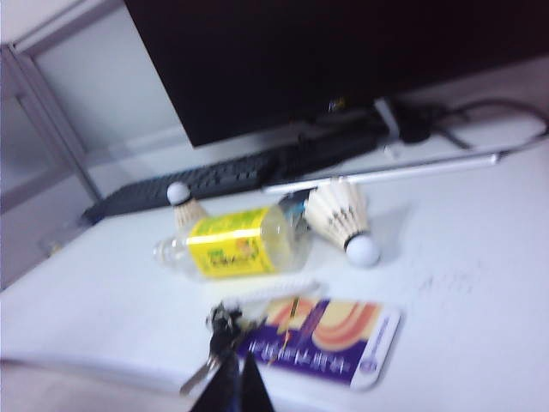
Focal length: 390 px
To get my fingers lined up with the keys at (221,330), which way and how far do I move sideways? Use cm. Just the number. Positive means right.
=> -4
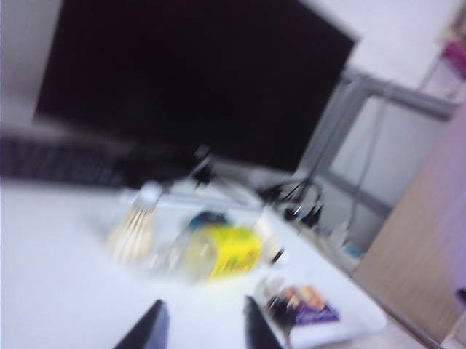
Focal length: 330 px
To get my fingers lined up with the upright ball at (135,229), which way and how far do I move sideways? Use cm. Just the number. Positive means right.
=> -12
